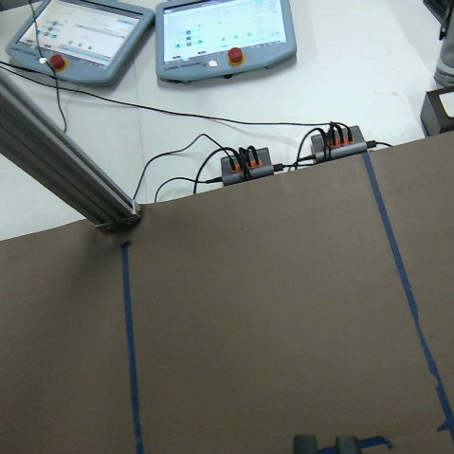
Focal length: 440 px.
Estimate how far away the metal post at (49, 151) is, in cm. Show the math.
Actual span ≈ 6.8 cm
Opposite edges: (27, 174), (66, 135)
Apparent span = sqrt((66 - 27)^2 + (174 - 135)^2) = 55 px
Depth = focal length * actual span / apparent span = 440 * 6.8 / 55 = 54.4 cm
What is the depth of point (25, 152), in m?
0.496
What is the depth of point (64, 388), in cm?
60.6
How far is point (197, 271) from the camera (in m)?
0.652
